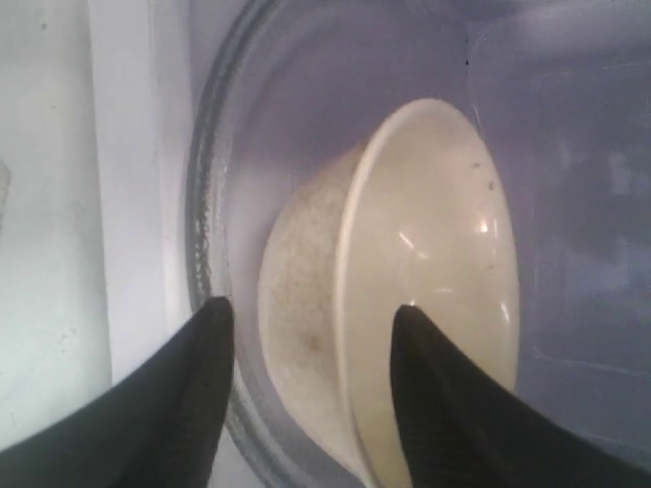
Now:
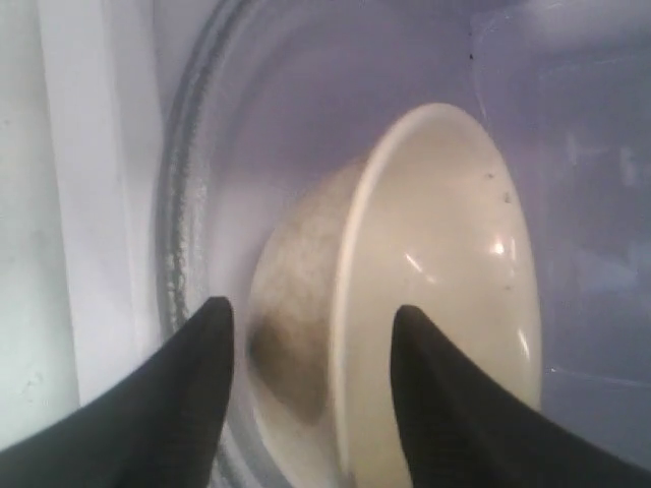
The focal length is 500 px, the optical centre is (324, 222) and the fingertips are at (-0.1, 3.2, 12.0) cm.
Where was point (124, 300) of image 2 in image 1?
[156, 260]
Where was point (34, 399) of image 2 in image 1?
[67, 350]
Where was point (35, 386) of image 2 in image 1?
[68, 339]
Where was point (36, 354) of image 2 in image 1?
[70, 311]
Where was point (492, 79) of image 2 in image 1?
[483, 84]
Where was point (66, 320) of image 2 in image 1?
[101, 285]
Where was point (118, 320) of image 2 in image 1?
[150, 279]
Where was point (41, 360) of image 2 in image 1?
[75, 316]
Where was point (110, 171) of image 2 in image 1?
[148, 146]
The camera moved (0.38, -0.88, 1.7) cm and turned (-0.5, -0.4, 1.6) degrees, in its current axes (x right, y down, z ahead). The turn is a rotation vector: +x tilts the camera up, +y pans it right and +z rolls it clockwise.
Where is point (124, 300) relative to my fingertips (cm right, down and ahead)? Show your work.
Same point in image 1: (156, 260)
Lens distortion: small
Without the rotation = (156, 260) rotated by (0.5, 0.4, -1.6) degrees = (161, 260)
Parallax in y = 260 − 300 = -40 px
Pixels from centre = 260 − 222 = 38 px
Depth = (focal length × move down − pixels from centre × move ahead) / parallax = (500 × (-0.88) − 38 × 1.7) / (-40) = (-440 − 64.6) / (-40) = -504.6 / (-40) = 12.6 cm
Right of the camera = (x − centre x) × depth / focal length = (124 − 324) × 12.6 / 500 = -5.0 cm
Down from the camera = (y − centre y) × depth / focal length = (300 − 222) × 12.6 / 500 = 2.0 cm
Offset = (right, down, depth) − fingertips = (-5.0, 2.0, 12.6) − (-0.1, 3.2, 12.0) = (-4.9, -1.2, 0.6) cm
If I closed now, would that point be between the fingertips? maybe
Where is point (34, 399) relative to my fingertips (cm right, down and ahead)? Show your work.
Same point in image 1: (67, 350)
Lens distortion: small
Without the rotation = (67, 350) rotated by (0.5, 0.4, -1.6) degrees = (76, 352)
Parallax in y = 352 − 399 = -47 px
Pixels from centre = 352 − 222 = 130 px
Depth = (focal length × move down − pixels from centre × move ahead) / parallax = (500 × (-0.88) − 130 × 1.7) / (-47) = (-440 − 221) / (-47) = -661 / (-47) = 14.1 cm
Right of the camera = (x − centre x) × depth / focal length = (34 − 324) × 14.1 / 500 = -8.2 cm
Down from the camera = (y − centre y) × depth / focal length = (399 − 222) × 14.1 / 500 = 5.0 cm
Offset = (right, down, depth) − fingertips = (-8.2, 5.0, 14.1) − (-0.1, 3.2, 12.0) = (-8.1, 1.8, 2.1) cm
If I closed now, would that point be between the fingertips? no
